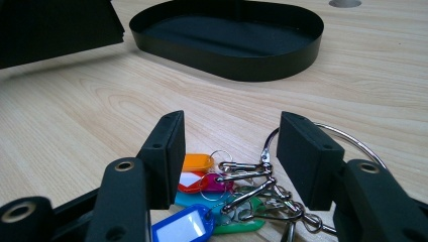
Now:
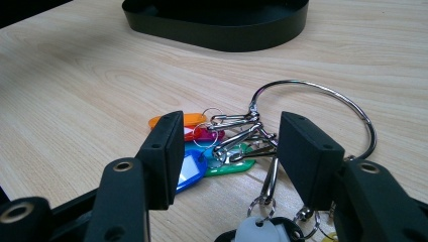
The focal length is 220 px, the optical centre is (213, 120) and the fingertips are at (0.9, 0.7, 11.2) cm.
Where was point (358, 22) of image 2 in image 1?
[374, 54]
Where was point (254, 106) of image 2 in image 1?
[267, 155]
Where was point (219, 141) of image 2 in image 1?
[228, 195]
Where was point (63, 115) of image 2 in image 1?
[62, 145]
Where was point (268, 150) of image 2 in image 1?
[281, 212]
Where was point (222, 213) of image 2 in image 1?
out of view
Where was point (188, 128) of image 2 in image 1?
[195, 174]
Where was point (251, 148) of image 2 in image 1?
[263, 207]
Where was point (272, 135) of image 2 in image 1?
[286, 195]
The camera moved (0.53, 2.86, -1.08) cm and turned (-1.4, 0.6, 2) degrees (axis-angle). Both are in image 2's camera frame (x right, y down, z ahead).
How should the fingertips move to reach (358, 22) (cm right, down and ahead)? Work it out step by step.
Match in image 1: (374, 54)
Lens distortion: small
Without the rotation = (374, 54) rotated by (1.4, -0.6, -2) degrees = (369, 43)
Parallax in y = 43 − 22 = 21 px
Pixels from centre = 43 − 120 = -77 px
Depth = (focal length × move down − pixels from centre × move ahead) / parallax = (220 × 2.86 − (-77) × (-1.08)) / 21 = (629.2 − 83.16) / 21 = 546.04 / 21 = 26.0 cm
Right of the camera ≈ 17.3 cm
Down from the camera ≈ -11.7 cm
Offset = (right, down, depth) − fingertips = (17.3, -11.7, 26.0) − (0.9, 0.7, 11.2) = (16.4, -12.4, 14.8) cm
Between the fingers? no
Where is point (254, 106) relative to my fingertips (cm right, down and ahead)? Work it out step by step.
Match in image 1: (267, 155)
Lens distortion: small
Without the rotation = (267, 155) rotated by (1.4, -0.6, -2) degrees = (265, 148)
Parallax in y = 148 − 106 = 42 px
Pixels from centre = 148 − 120 = 28 px
Depth = (focal length × move down − pixels from centre × move ahead) / parallax = (220 × 2.86 − 28 × (-1.08)) / 42 = (629.2 − (-30.24)) / 42 = 659.44 / 42 = 15.7 cm
Right of the camera = (x − centre x) × depth / focal length = (254 − 213) × 15.7 / 220 = 2.9 cm
Down from the camera = (y − centre y) × depth / focal length = (106 − 120) × 15.7 / 220 = -1.0 cm
Offset = (right, down, depth) − fingertips = (2.9, -1.0, 15.7) − (0.9, 0.7, 11.2) = (2.0, -1.7, 4.5) cm
Between the fingers? no
